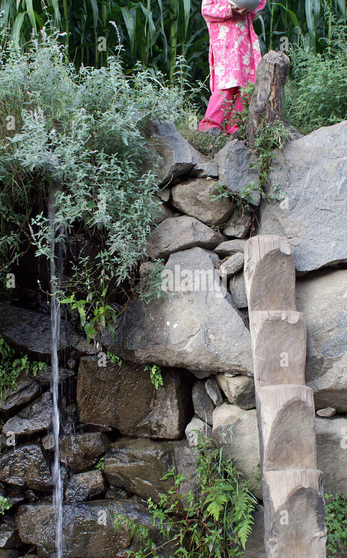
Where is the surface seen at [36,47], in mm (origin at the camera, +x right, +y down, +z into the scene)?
(-943, -1598, 4332)

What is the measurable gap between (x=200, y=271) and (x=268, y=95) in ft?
4.39

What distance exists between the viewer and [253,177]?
174 inches

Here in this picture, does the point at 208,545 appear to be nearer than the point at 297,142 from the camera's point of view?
Yes

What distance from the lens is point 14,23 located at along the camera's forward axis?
17.4 feet

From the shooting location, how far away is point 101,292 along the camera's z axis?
4.14 m

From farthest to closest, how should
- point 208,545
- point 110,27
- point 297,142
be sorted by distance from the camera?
point 110,27
point 297,142
point 208,545

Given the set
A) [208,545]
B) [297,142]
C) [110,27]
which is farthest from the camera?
[110,27]

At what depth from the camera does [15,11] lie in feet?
17.9

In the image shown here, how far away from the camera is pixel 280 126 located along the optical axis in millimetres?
4338

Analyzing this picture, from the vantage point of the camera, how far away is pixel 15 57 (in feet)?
14.2

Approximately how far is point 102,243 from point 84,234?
5.8 inches

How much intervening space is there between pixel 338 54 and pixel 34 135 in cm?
268

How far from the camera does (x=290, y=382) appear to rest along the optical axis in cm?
373

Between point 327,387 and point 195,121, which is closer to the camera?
point 327,387

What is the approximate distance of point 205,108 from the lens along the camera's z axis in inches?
258

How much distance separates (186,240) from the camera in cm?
436

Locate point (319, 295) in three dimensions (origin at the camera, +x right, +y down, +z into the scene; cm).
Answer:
(102, 11, 419)

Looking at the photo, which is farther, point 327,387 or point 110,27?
point 110,27

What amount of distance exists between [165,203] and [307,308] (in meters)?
1.30

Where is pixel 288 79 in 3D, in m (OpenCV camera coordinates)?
(1.09, -1.88, 5.82)

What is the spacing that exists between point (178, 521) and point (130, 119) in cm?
269

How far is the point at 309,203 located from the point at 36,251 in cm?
199
